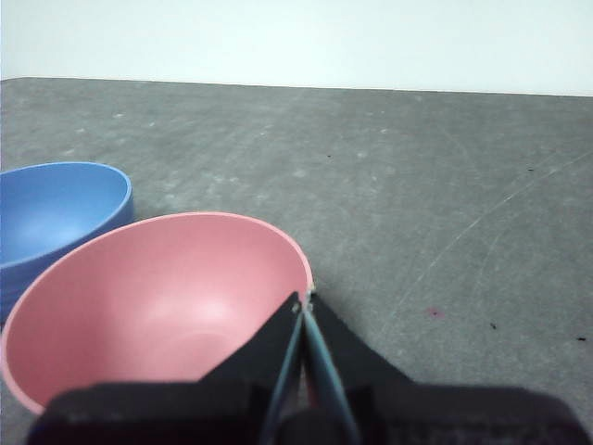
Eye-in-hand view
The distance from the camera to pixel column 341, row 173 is four hundred seventy-two millimetres.
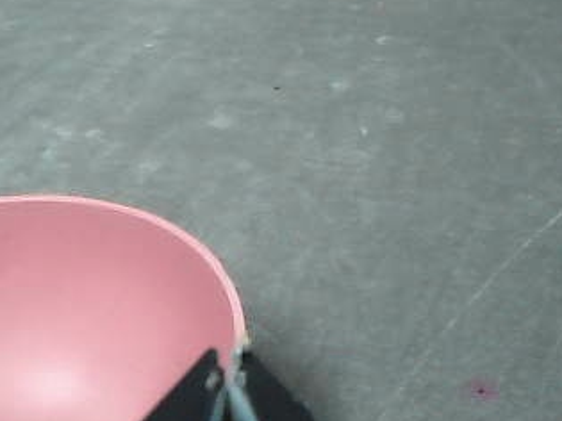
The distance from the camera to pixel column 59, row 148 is four hundred fifty-two millimetres.
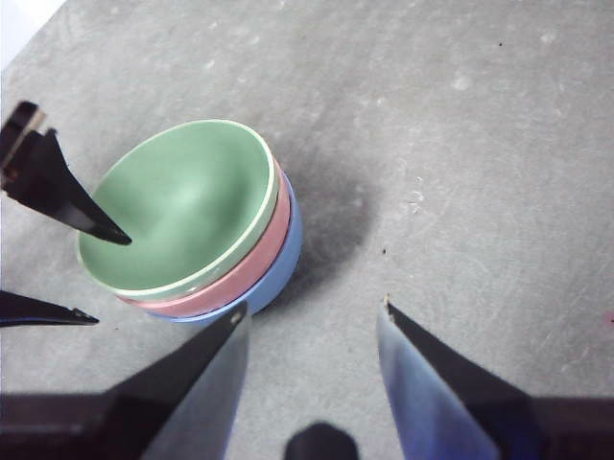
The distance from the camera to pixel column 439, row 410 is eighty-five millimetres.
